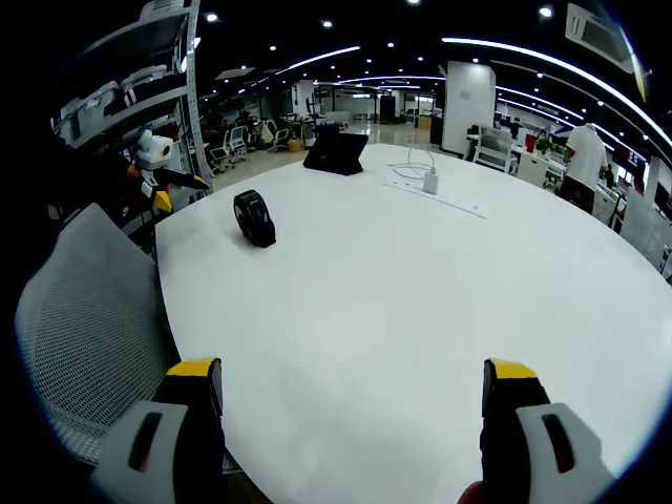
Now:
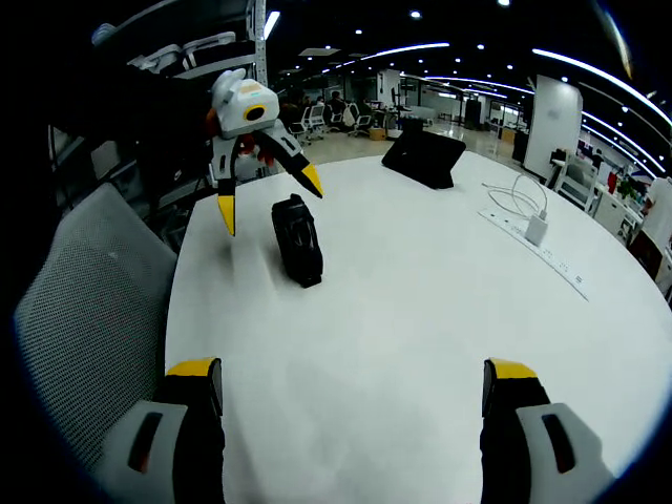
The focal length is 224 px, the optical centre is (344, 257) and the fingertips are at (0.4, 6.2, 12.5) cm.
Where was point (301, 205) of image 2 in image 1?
[254, 192]
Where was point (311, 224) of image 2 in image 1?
[263, 203]
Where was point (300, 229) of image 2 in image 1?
[257, 206]
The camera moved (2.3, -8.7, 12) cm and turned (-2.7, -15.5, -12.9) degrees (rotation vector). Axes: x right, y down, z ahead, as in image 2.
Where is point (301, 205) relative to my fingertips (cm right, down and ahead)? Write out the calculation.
In image 1: (254, 192)
Lens distortion: too large to triangulate
Estimated depth ≈ 24.9 cm
Right of the camera ≈ -4.9 cm
Down from the camera ≈ -6.0 cm
Offset = (right, down, depth) - fingertips = (-4.9, -6.0, 24.9) - (0.4, 6.2, 12.5) = (-5.3, -12.2, 12.4) cm
Between the fingers? no
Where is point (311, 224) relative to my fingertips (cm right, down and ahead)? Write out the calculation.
In image 1: (263, 203)
Lens distortion: too large to triangulate
Estimated depth ≈ 25.0 cm
Right of the camera ≈ -3.8 cm
Down from the camera ≈ -3.8 cm
Offset = (right, down, depth) - fingertips = (-3.8, -3.8, 25.0) - (0.4, 6.2, 12.5) = (-4.2, -10.0, 12.5) cm
Between the fingers? no
